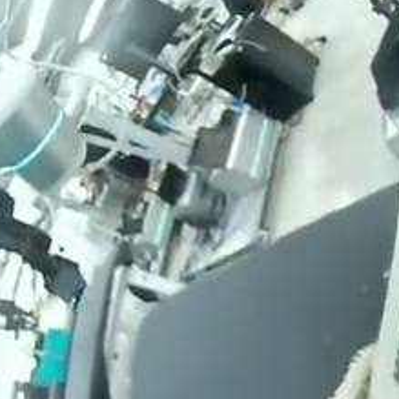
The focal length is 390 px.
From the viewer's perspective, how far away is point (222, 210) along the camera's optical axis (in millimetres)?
2336

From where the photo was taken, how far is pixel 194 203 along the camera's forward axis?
2405 mm

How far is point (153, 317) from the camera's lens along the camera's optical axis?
599 mm

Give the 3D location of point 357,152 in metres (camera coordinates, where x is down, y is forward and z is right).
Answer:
(-0.215, 1.530, 0.650)

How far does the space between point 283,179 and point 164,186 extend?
811 mm

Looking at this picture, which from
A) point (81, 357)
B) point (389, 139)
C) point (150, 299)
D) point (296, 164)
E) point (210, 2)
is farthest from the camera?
point (210, 2)

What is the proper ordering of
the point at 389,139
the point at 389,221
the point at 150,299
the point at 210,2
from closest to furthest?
the point at 389,221, the point at 389,139, the point at 150,299, the point at 210,2

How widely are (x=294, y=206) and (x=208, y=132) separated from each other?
0.64m

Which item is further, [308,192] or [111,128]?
[111,128]

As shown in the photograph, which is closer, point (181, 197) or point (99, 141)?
point (99, 141)

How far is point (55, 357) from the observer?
8.365 ft

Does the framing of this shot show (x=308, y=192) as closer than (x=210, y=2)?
Yes

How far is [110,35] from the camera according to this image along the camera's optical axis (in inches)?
83.28

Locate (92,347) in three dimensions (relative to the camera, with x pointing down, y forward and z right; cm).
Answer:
(46.2, 124.0, -40.3)

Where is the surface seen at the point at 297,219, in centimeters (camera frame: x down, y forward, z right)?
(9.2, 172.4, 45.0)

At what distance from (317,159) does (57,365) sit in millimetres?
2230

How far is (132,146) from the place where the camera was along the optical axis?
222.6 cm

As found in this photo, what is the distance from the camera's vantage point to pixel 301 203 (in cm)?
175.9

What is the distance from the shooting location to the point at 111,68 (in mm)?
2309

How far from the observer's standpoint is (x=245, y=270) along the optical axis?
1.205 ft

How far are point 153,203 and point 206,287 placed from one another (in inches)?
117.71

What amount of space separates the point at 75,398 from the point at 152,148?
1362 mm

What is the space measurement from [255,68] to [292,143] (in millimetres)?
479
